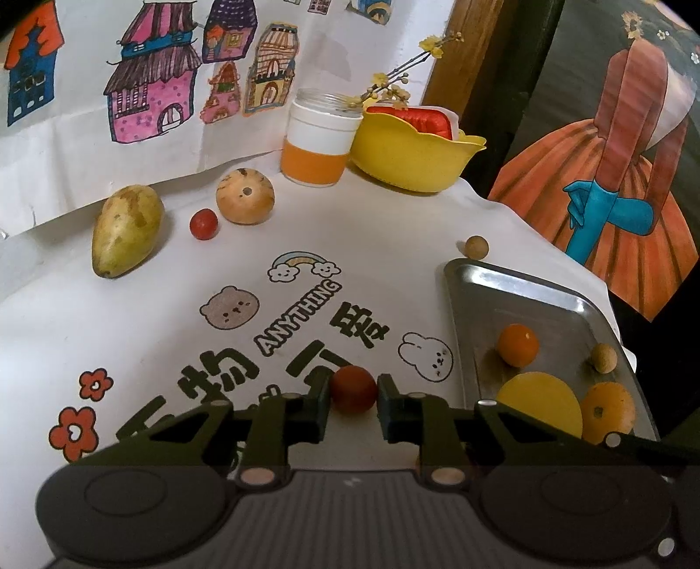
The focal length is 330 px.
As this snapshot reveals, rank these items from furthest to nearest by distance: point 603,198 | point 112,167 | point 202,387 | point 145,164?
point 603,198 > point 145,164 > point 112,167 > point 202,387

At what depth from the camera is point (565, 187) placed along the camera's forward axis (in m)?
0.610

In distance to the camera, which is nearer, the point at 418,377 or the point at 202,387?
the point at 202,387

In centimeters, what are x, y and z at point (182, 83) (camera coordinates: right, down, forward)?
(-13.3, -17.2, 18.4)

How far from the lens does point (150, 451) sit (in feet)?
0.198

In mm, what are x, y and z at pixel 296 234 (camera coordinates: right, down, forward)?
(-50, -62, 283)

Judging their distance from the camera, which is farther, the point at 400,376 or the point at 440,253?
the point at 440,253

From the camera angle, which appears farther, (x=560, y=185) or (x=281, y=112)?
(x=560, y=185)

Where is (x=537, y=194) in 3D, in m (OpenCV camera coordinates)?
(0.447, -0.262, 0.658)

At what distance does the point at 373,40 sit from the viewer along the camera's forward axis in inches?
14.66

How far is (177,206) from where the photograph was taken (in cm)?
26.0

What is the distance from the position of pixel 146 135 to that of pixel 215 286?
136 mm

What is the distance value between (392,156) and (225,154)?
0.668 ft

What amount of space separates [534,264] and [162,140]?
17.50 inches

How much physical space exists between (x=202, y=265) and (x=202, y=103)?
0.141 meters

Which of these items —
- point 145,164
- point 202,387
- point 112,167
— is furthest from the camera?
point 145,164

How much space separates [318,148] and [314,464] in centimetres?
31.7

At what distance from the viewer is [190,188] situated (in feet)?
0.883

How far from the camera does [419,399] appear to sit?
99mm

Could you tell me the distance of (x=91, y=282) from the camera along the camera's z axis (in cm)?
17.2

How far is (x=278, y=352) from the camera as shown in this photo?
185 millimetres

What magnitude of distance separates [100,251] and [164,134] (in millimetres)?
108

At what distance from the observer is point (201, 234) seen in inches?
9.22
